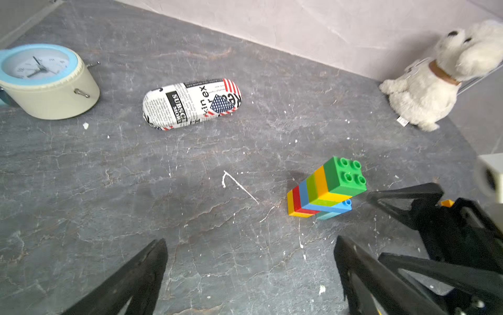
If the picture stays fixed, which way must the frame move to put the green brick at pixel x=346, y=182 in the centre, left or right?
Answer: right
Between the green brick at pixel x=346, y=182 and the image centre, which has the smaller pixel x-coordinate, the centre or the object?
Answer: the centre
